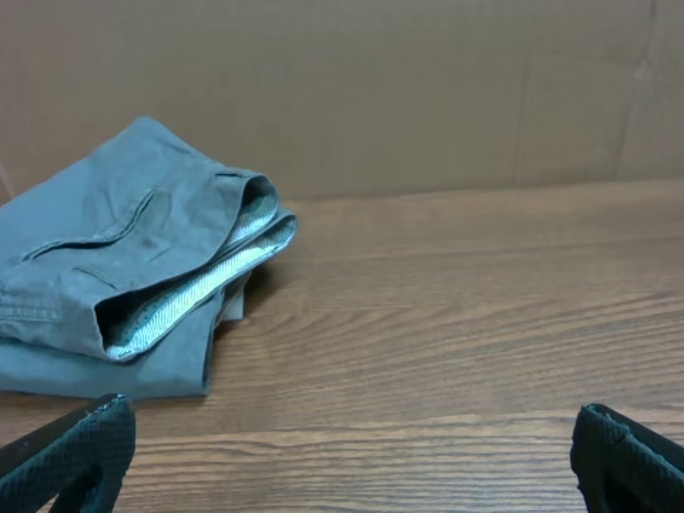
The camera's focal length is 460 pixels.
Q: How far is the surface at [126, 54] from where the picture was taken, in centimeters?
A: 53.6 cm
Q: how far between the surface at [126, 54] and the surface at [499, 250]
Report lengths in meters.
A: 0.473 m
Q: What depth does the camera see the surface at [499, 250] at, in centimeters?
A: 47.9 cm
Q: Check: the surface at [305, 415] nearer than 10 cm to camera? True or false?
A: False
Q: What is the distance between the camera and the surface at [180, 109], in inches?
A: 22.3 in
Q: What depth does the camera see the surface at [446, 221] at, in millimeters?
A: 543 mm
